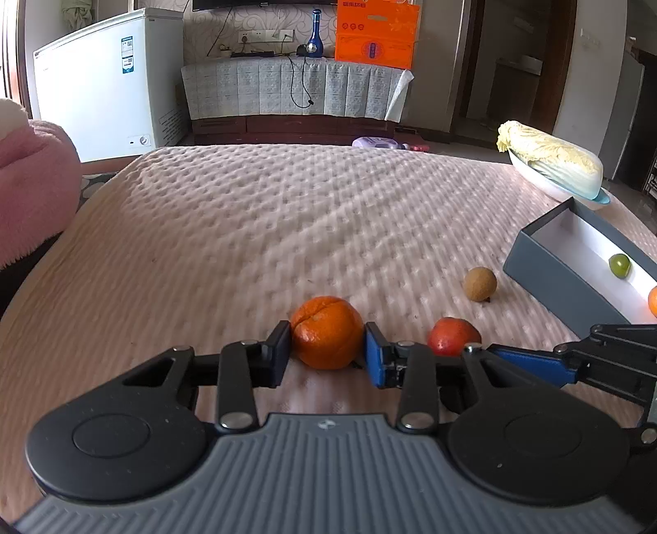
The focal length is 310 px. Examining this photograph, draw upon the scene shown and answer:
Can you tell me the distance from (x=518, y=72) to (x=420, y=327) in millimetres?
3410

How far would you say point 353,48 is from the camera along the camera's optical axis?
1.312 meters

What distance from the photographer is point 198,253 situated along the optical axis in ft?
0.718

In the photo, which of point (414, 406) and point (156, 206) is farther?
point (156, 206)

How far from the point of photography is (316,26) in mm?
1409

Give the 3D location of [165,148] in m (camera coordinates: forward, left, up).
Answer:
(0.383, 0.238, 0.159)

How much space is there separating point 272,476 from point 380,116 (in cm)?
173.1

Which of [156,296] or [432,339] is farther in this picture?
[156,296]

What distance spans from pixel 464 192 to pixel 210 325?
1.021 ft

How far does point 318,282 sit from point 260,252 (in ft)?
0.174

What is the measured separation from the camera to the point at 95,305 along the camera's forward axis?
16.8 cm

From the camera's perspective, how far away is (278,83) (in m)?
1.397

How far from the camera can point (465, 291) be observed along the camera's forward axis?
0.204m

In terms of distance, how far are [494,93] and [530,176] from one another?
3.344m

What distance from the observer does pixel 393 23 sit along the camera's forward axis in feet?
3.870

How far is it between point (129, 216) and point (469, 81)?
354.7 cm

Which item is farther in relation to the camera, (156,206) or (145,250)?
(156,206)

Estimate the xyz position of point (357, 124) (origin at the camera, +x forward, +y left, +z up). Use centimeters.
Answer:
(156.8, -16.4, 73.3)

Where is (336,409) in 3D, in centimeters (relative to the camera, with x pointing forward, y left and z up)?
(14.0, -0.4, -7.5)

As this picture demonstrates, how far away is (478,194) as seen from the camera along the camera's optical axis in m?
0.339

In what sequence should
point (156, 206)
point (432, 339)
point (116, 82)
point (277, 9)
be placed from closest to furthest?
point (432, 339) → point (156, 206) → point (116, 82) → point (277, 9)

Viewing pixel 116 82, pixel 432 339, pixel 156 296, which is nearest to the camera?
pixel 432 339

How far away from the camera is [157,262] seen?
20.6cm
